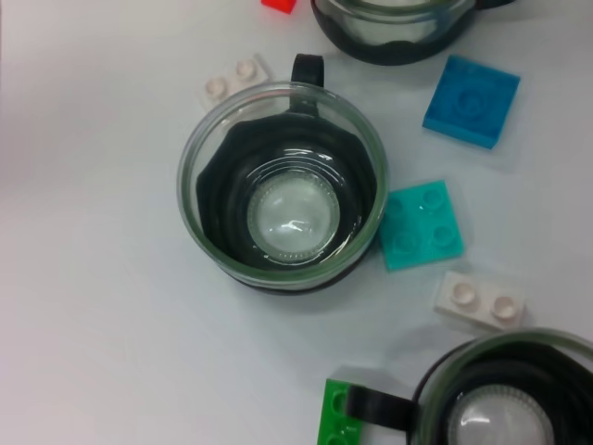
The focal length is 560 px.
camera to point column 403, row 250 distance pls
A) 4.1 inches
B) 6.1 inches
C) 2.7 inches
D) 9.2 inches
D) 9.2 inches

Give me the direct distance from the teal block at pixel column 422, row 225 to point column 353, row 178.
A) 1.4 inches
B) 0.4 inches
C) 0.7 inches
A) 1.4 inches

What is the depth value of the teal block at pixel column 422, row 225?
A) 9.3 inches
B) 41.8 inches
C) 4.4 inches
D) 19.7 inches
A) 9.3 inches

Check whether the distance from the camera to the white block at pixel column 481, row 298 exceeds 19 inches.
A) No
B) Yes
A) No

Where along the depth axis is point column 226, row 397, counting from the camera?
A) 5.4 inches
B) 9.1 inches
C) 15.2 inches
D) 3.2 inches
B) 9.1 inches

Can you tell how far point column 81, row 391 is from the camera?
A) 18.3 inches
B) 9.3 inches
B) 9.3 inches

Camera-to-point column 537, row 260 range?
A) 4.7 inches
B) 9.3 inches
B) 9.3 inches

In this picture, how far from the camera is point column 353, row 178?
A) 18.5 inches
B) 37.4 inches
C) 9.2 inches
C) 9.2 inches

